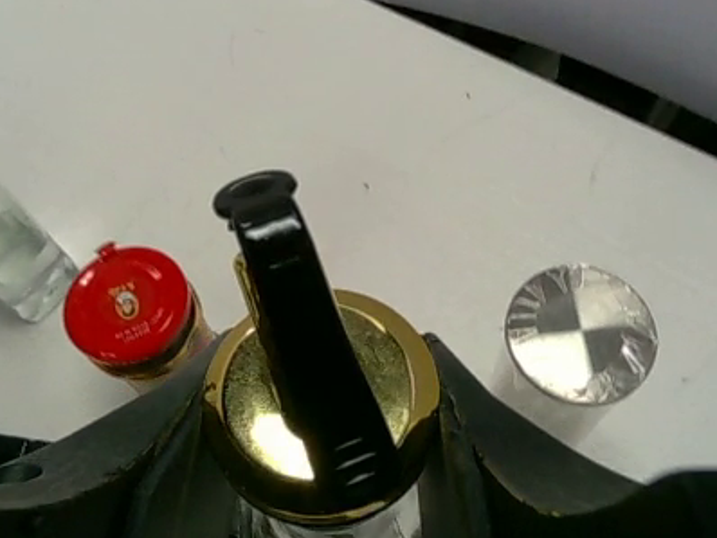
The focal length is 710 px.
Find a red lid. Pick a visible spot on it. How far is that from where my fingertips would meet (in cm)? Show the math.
Where the fingertips would meet: at (330, 348), depth ≈ 14.9 cm
Red lid: at (130, 303), depth ≈ 36.4 cm
Forward = object depth - fingertip depth = 36.4 - 14.9 = 21.5 cm
Right of the fingertips ≈ -11.3 cm
Down from the fingertips ≈ 0.1 cm
Distance = √(forward² + right² + down²) = √(21.5² + (-11.3)² + 0.1²) = 24.3 cm
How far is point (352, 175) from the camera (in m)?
0.555
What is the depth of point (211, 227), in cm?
54.1
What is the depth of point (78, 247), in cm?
54.0
